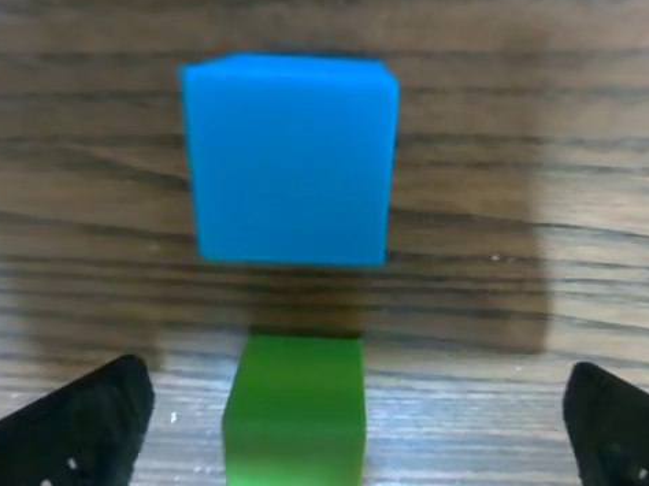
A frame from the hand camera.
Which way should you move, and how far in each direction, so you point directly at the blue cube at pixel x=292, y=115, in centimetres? 0.8 cm left, 6.2 cm up
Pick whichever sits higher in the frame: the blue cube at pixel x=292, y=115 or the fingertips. the blue cube at pixel x=292, y=115
